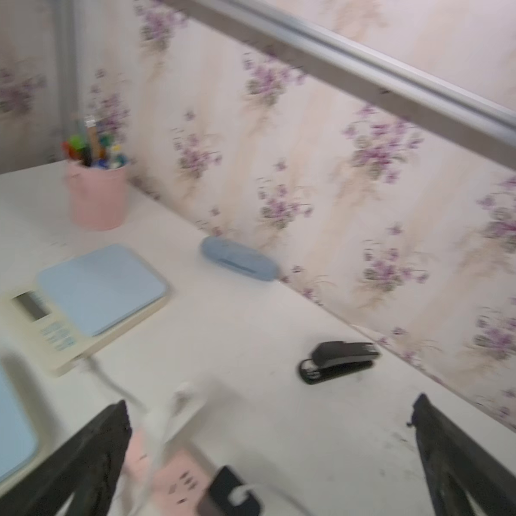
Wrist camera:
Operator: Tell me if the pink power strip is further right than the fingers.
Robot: no
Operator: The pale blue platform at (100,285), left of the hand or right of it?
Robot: left
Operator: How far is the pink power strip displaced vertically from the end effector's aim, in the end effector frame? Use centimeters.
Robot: 22.7cm down
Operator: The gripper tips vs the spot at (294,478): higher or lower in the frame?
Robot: higher
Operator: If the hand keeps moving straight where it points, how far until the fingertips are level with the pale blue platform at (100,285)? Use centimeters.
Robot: about 28.7cm
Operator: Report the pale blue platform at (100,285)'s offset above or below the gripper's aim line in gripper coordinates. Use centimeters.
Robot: 13.1cm down
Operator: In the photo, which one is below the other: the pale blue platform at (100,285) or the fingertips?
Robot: the fingertips
